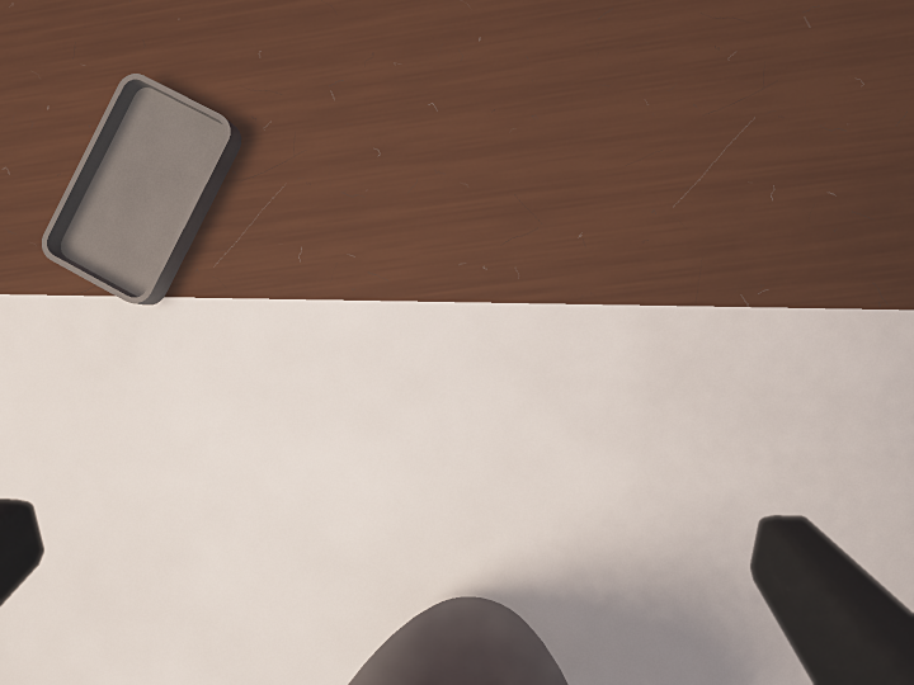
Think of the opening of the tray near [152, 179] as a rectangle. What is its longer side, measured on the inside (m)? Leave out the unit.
0.087

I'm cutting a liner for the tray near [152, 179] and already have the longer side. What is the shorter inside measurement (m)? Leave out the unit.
0.052

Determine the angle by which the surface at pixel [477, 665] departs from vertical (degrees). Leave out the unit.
3

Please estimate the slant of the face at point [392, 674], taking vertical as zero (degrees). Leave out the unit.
2

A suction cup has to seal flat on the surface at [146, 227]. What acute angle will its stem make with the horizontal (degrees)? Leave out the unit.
90

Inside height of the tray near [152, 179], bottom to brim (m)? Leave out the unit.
0.008

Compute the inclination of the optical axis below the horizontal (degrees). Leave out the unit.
84

